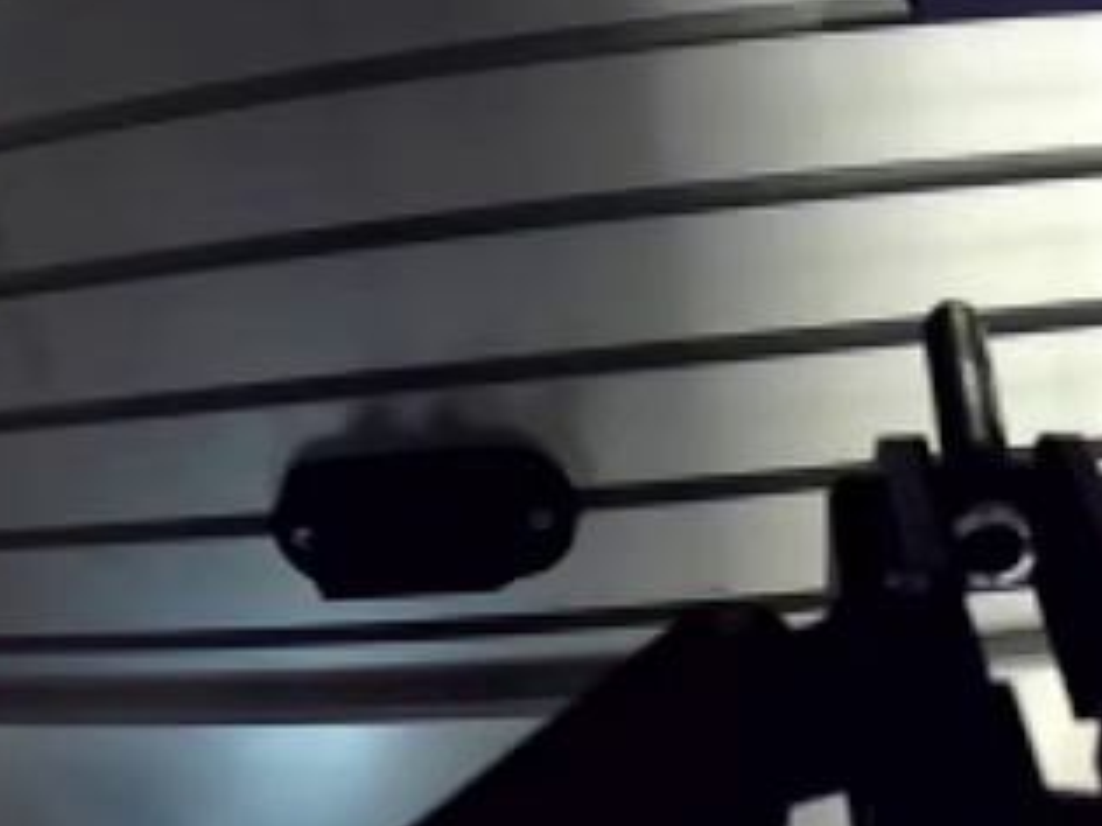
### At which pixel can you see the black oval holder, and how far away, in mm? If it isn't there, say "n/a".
428,516, 425 millimeters

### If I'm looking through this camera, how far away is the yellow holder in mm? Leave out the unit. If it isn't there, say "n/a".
n/a

